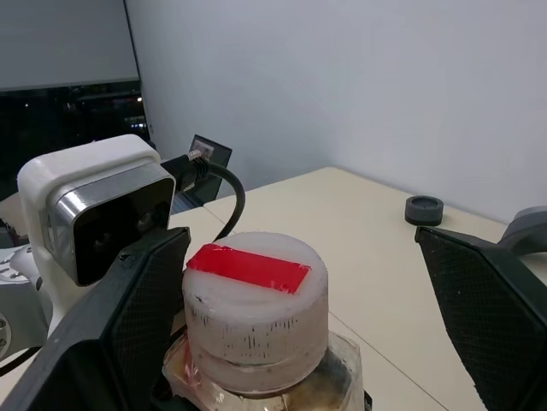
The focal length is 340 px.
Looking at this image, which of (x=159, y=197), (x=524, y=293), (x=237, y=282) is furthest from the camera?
(x=159, y=197)

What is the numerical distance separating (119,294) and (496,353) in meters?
0.075

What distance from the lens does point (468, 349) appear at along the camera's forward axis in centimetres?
7.7

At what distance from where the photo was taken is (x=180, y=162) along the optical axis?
0.147 meters

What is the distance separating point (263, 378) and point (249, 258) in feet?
0.099

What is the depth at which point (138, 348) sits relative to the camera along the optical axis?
66 millimetres

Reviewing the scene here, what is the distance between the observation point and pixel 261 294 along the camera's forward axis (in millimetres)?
83

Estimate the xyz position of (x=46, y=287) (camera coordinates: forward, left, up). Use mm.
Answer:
(126, 84, -31)

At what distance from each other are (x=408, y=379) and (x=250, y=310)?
31.7cm

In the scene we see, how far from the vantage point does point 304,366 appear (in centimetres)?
8.5

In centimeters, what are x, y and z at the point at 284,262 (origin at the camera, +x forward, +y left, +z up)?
(9.0, -0.4, -1.5)

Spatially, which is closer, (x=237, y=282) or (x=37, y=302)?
(x=237, y=282)

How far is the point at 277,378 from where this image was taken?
8.2 cm

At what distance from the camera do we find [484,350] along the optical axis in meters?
0.071

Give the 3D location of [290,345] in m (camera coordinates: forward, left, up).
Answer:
(0.080, -0.005, -0.033)

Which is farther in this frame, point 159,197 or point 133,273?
point 159,197

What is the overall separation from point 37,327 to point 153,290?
0.153m

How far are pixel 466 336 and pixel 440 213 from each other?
1.864 feet

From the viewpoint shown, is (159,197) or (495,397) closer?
(495,397)

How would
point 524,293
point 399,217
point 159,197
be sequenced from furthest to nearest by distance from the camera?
point 399,217, point 159,197, point 524,293

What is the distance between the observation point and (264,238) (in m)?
0.104

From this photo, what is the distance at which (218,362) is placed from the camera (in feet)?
0.273

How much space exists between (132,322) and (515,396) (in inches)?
2.89
